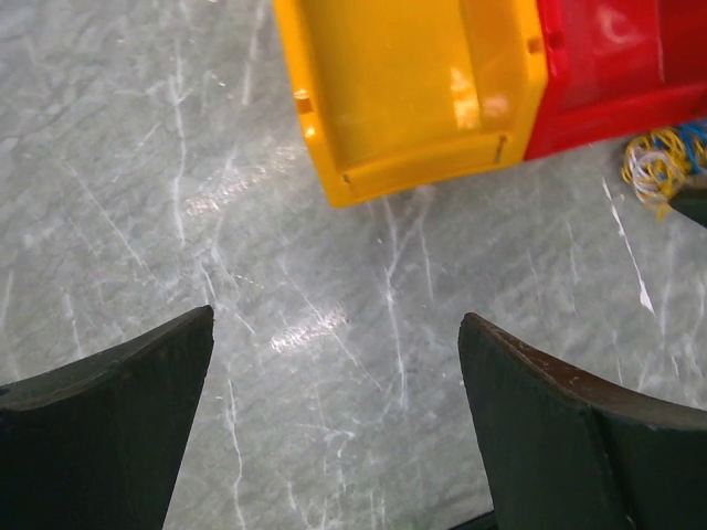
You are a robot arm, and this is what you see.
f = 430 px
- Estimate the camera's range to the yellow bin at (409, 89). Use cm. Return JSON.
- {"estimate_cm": 28}
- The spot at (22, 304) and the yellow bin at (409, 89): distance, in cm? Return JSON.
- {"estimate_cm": 31}
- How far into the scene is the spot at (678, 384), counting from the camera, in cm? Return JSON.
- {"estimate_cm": 33}
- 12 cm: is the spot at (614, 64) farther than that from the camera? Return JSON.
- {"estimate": true}
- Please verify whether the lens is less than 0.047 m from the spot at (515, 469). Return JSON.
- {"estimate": false}
